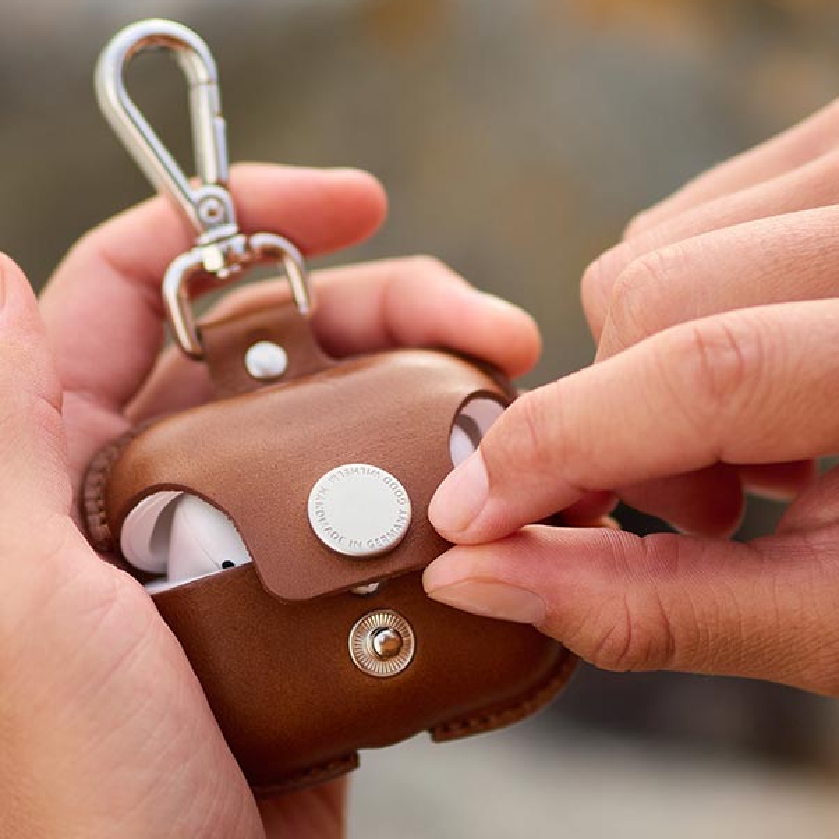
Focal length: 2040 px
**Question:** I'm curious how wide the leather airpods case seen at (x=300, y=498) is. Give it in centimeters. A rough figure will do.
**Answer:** Around 6 cm across.

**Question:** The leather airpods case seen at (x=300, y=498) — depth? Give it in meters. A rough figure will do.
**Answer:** The camera is 0.29 m from the leather airpods case seen at (x=300, y=498).

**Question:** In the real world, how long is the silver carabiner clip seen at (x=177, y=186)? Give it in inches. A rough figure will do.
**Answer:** I'd guess 2 in.

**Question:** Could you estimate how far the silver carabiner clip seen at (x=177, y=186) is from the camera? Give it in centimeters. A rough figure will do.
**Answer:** I'd say 33 cm.

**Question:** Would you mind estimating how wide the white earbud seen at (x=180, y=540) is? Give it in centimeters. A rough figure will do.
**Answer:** I'd put it at 2 cm.

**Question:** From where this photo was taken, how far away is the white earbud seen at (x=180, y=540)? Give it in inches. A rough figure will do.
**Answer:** 12 in, roughly.

